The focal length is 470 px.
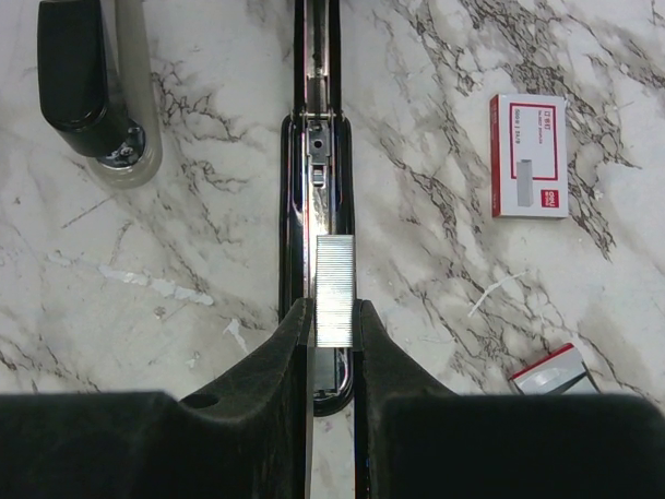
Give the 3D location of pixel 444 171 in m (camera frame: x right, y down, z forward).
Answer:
(0.063, -0.043, 0.261)

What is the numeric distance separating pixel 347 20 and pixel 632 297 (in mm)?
225

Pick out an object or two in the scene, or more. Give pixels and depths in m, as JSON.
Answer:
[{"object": "staple box", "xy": [529, 156], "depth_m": 0.253}, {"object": "staple strip", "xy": [334, 274], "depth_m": 0.155}]

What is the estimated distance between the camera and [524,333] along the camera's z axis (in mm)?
253

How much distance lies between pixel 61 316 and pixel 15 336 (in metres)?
0.02

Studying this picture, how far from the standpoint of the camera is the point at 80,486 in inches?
1.21

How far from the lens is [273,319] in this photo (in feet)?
0.82

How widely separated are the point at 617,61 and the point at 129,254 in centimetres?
29.9

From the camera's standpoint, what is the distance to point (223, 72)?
262 millimetres

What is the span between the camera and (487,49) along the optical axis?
26.9 centimetres

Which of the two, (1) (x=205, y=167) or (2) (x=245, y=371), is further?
(1) (x=205, y=167)

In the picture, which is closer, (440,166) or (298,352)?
(298,352)

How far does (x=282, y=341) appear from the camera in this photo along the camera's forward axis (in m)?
0.11

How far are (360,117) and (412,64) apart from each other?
1.71 inches

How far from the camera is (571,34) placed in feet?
0.89

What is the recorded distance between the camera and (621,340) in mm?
255

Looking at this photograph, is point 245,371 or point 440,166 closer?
point 245,371

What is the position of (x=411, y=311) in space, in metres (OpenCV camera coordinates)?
(0.042, 0.033, 0.253)
